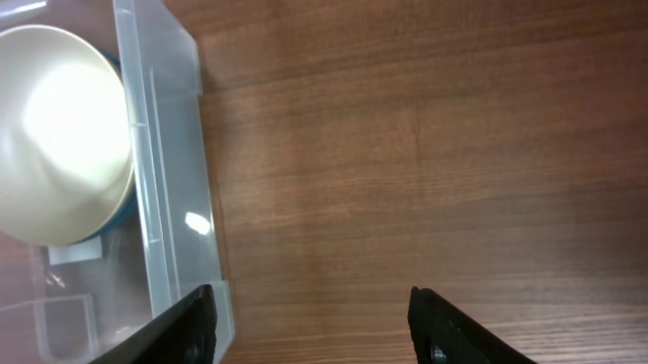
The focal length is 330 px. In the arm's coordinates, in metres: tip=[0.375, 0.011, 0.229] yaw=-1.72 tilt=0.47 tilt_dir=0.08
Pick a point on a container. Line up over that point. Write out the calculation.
Container: at (86, 289)
Going straight down, the gripper lands at: (349, 221)
Gap right in the image ≈ -0.299 m
Gap up in the image ≈ -0.084 m
Image right, in the arm's axes = (cos(yaw), sin(yaw)) = (cos(-1.72), sin(-1.72)) = (-0.149, -0.989)
Image up, in the arm's axes = (-sin(yaw), cos(yaw)) = (0.989, -0.149)
Move = gap right × image right + gap up × image up = -0.299 × (-0.149, -0.989) + (-0.084) × (0.989, -0.149) = (-0.039, 0.308) m
New position = tip + move = (0.375, 0.011) + (-0.039, 0.308) = (0.336, 0.319) m
Length of the move = √((-0.039)² + 0.308²) = 0.310 m
Lined up to begin with (within 0.02 m)? 0.310 ≥ 0.02, so no
